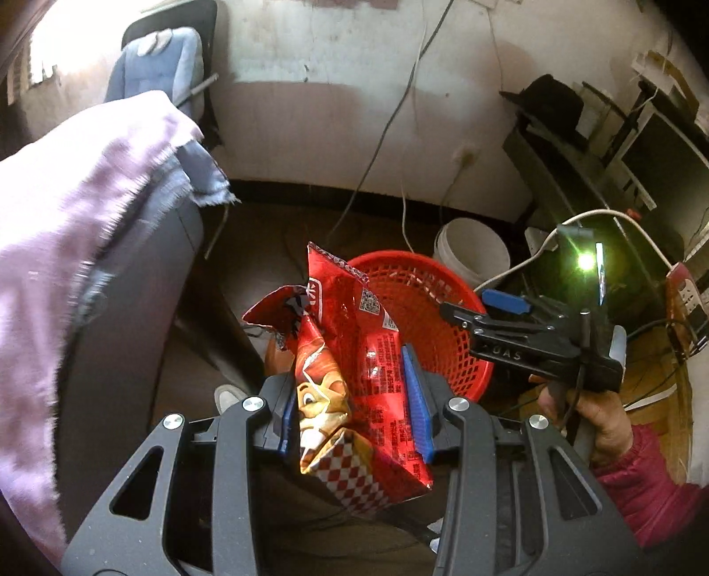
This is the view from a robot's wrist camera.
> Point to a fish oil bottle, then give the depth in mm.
I can't see the fish oil bottle here.
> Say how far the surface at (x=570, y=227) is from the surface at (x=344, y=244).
approx. 946 mm
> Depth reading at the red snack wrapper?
approx. 103 mm
